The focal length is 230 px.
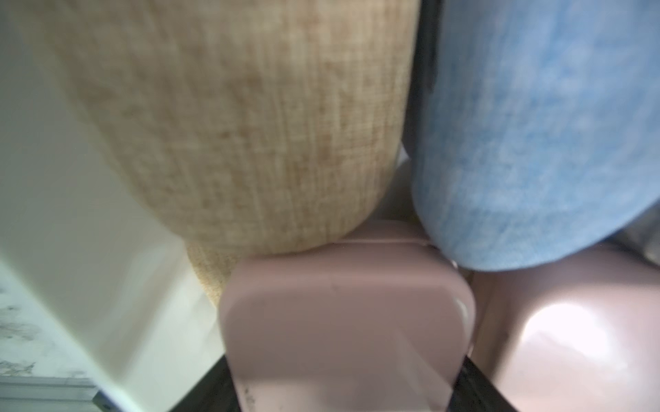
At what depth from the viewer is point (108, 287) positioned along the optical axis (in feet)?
0.26

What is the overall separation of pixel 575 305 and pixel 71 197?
14.9 cm

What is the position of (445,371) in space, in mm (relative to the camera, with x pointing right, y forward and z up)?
(31, 66, -44)

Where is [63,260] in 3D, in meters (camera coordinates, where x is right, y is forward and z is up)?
(-0.080, 0.067, -0.014)

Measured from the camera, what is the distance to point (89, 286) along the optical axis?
0.07m

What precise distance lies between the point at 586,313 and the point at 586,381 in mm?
28

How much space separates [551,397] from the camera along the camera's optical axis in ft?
0.26

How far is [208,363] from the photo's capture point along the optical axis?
136 millimetres

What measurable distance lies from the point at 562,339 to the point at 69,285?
0.15 meters

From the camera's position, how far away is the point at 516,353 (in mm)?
74

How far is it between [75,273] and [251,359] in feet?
0.20

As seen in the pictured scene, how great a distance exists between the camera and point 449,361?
64 mm

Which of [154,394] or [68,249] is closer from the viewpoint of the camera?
[68,249]

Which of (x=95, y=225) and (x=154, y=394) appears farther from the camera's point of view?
(x=154, y=394)

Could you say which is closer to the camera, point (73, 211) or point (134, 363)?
point (73, 211)

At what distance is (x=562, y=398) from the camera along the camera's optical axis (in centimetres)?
7.9

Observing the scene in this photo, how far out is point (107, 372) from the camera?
0.08m

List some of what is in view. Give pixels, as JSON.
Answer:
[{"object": "tan case", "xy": [250, 124]}]
